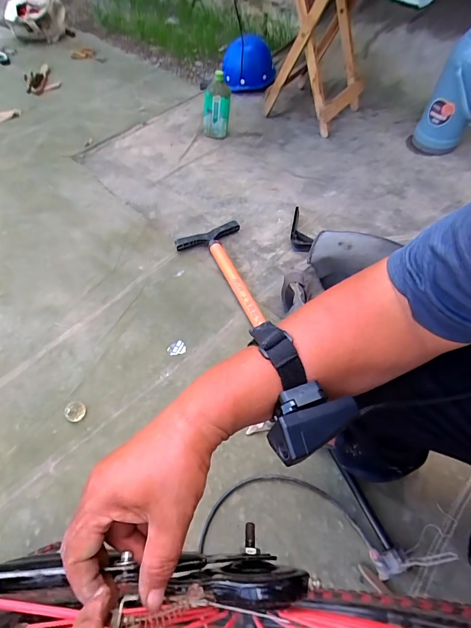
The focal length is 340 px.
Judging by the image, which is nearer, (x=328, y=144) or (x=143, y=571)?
(x=143, y=571)

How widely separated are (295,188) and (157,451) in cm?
112.4

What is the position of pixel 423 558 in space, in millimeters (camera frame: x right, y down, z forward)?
(335, 435, 613)

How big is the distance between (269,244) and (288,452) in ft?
2.872

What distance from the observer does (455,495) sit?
0.664 m

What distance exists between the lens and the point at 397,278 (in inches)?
10.68

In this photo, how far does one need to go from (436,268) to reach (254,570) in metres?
0.274

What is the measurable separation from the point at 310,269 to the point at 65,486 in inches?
26.98

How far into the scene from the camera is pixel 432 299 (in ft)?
0.819

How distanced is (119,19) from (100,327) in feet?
7.486

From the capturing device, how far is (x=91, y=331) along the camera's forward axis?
2.892ft

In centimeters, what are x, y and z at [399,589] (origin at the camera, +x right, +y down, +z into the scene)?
(28.3, 47.7, 59.4)

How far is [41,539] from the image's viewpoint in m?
0.633

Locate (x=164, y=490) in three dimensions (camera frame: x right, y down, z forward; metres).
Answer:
(-0.049, 0.121, 0.236)

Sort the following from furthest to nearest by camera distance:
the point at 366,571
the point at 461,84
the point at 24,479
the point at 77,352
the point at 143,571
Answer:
the point at 461,84, the point at 77,352, the point at 24,479, the point at 366,571, the point at 143,571

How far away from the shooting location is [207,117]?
4.507 feet

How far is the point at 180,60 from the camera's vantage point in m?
1.891

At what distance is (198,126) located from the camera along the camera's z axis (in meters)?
1.420

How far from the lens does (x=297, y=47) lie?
38.39 inches

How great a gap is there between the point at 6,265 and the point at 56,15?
1699 mm

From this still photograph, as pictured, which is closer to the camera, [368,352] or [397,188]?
[368,352]

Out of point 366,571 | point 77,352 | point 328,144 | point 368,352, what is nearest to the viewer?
point 368,352

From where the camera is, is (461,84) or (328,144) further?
(328,144)
